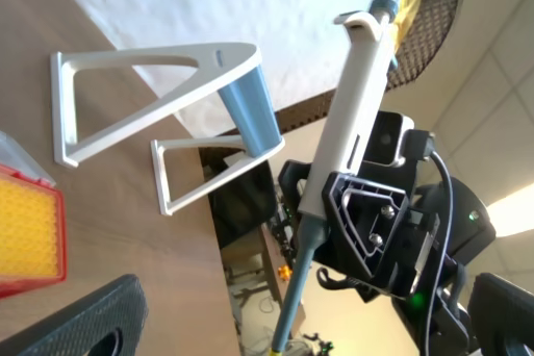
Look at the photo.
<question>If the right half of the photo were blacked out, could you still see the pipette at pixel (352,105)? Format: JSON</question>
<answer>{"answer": "no"}</answer>
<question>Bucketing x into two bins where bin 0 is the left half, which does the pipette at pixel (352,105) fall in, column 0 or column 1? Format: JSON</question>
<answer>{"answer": "column 1"}</answer>
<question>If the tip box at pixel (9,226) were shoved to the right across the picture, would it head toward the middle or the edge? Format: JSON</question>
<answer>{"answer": "the middle"}</answer>
